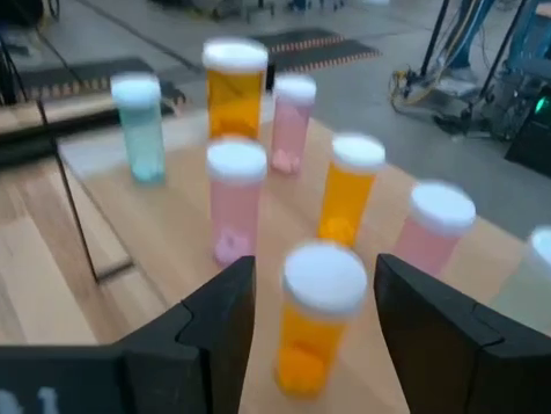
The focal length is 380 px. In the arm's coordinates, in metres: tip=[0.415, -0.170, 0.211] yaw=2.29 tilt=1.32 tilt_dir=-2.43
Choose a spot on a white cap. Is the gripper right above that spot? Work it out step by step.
White cap: pixel (442, 207)
Going straight down, the gripper lands at: (312, 302)
Offset right in the picture ~ 0.054 m
Offset up in the picture ~ 0.045 m
Picture right, in the arm's axes = (cos(yaw), sin(yaw)) = (cos(2.29), sin(2.29)) = (-0.659, 0.752)
Picture up, in the arm's axes = (-sin(yaw), cos(yaw)) = (-0.752, -0.659)
Move = offset right * picture right + offset up * picture up = 0.054 * (-0.659, 0.752) + 0.045 * (-0.752, -0.659) = (-0.069, 0.011) m
Target = tip + move = (0.415, -0.170) + (-0.069, 0.011) = (0.346, -0.159) m
Distance to move = sqrt((-0.069)**2 + 0.011**2) = 0.070 m
Lined up (within 0.02 m)? 0.070 >= 0.02, so no
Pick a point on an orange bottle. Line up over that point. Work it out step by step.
Orange bottle: pixel (358, 162)
Going straight down, the gripper lands at: (312, 302)
Offset right in the picture ~ 0.027 m
Offset up in the picture ~ 0.080 m
Picture right, in the arm's axes = (cos(yaw), sin(yaw)) = (cos(2.29), sin(2.29)) = (-0.659, 0.752)
Picture up, in the arm's axes = (-sin(yaw), cos(yaw)) = (-0.752, -0.659)
Move = offset right * picture right + offset up * picture up = 0.027 * (-0.659, 0.752) + 0.080 * (-0.752, -0.659) = (-0.078, -0.032) m
Target = tip + move = (0.415, -0.170) + (-0.078, -0.032) = (0.337, -0.202) m
Distance to move = sqrt((-0.078)**2 + (-0.032)**2) = 0.084 m
Lined up before moving (within 0.02 m)? 0.084 >= 0.02, so no
